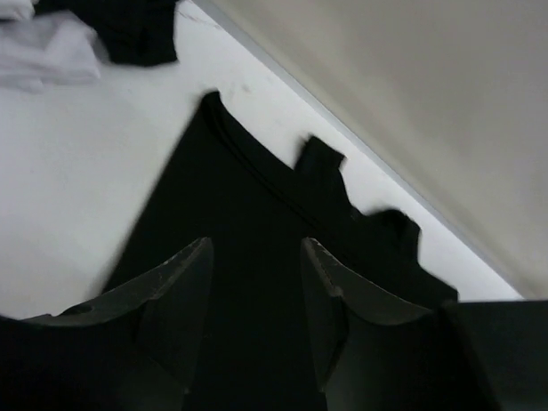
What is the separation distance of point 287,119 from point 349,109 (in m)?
0.099

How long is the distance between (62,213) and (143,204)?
5.7 centimetres

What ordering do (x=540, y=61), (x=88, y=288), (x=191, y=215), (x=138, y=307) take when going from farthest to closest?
1. (x=540, y=61)
2. (x=191, y=215)
3. (x=88, y=288)
4. (x=138, y=307)

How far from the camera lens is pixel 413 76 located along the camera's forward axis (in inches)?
14.83

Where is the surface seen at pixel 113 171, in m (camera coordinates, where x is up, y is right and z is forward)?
(0.027, -0.124, 0.265)

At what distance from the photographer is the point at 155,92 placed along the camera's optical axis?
302 mm

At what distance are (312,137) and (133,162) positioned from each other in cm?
19.6

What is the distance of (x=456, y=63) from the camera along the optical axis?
350 millimetres

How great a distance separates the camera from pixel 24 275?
0.217 metres

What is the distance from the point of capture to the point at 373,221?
419mm

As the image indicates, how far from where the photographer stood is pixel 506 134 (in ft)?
1.293

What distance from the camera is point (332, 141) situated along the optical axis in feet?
1.378

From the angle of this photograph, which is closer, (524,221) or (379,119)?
(379,119)

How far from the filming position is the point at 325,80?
1.377 ft

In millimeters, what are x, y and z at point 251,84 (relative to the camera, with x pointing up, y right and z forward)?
(128, -24, 368)

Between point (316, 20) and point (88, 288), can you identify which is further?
point (316, 20)

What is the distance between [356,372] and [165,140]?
272 millimetres

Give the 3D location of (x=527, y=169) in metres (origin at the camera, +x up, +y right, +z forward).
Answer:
(0.044, 0.308, 0.424)

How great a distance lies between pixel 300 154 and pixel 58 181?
234 mm

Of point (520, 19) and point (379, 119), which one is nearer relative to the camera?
point (520, 19)

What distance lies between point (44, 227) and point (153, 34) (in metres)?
0.181

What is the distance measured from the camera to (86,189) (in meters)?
0.251

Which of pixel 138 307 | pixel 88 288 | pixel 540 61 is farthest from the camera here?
pixel 540 61
